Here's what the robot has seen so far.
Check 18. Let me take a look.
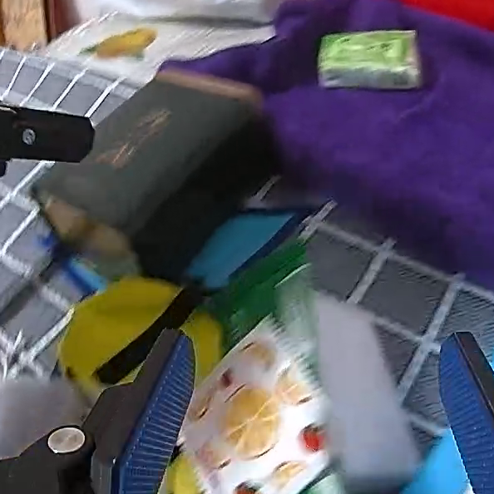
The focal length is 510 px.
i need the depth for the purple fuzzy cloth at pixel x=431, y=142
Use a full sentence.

The z-distance from the camera to the purple fuzzy cloth at pixel x=431, y=142 is 336 mm.

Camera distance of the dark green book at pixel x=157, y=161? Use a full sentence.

The scene depth at the dark green book at pixel x=157, y=161 is 247 mm.

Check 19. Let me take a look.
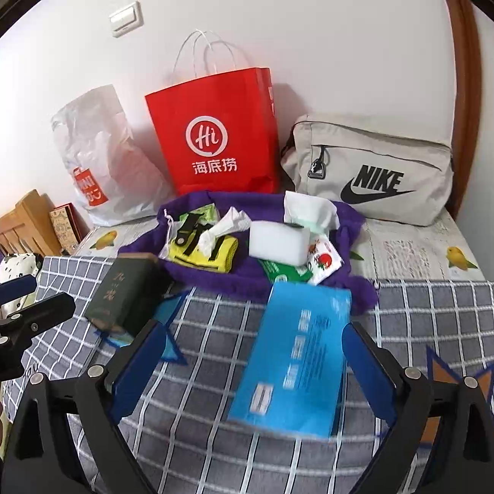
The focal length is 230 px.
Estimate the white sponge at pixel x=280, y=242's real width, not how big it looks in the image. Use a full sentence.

The real-world width of the white sponge at pixel x=280, y=242 is close to 54 mm.

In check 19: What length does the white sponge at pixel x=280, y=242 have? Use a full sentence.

The object referred to as the white sponge at pixel x=280, y=242 is roughly 86 mm long.

